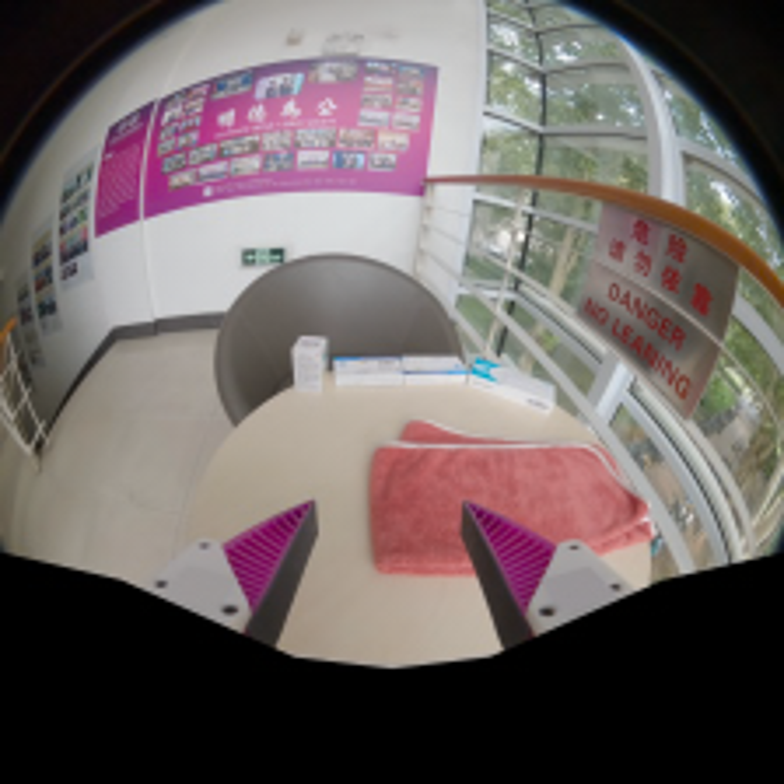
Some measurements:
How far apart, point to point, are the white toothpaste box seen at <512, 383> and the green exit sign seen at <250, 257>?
213.2 centimeters.

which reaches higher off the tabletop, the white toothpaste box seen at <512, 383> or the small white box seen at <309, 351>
The small white box.

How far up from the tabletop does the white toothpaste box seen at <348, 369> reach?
1.8 centimeters.

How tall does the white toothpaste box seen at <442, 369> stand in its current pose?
1.9 centimeters.

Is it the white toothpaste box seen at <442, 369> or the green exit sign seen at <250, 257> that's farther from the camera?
The green exit sign.

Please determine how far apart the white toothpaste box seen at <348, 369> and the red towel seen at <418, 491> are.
24.7 centimeters.

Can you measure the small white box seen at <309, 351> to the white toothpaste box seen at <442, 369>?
22.0 centimeters.

